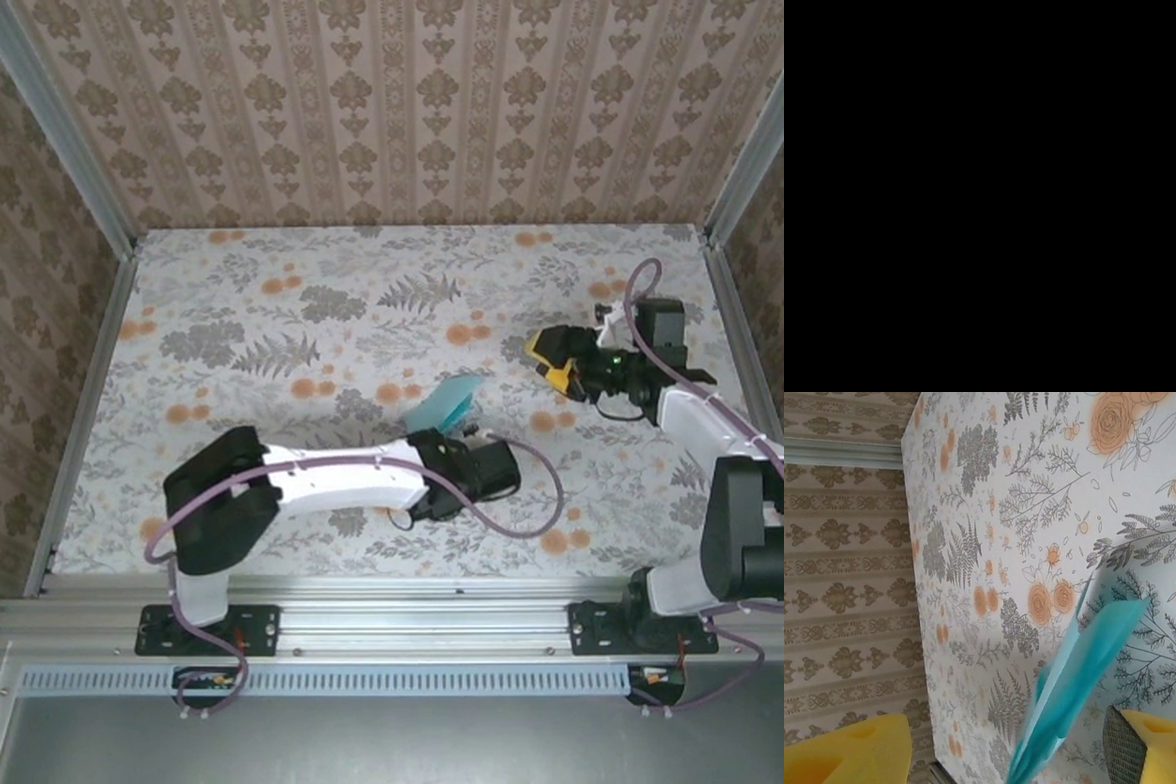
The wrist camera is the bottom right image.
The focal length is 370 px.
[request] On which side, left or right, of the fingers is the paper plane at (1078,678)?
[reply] right
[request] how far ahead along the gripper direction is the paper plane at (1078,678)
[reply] 13 cm
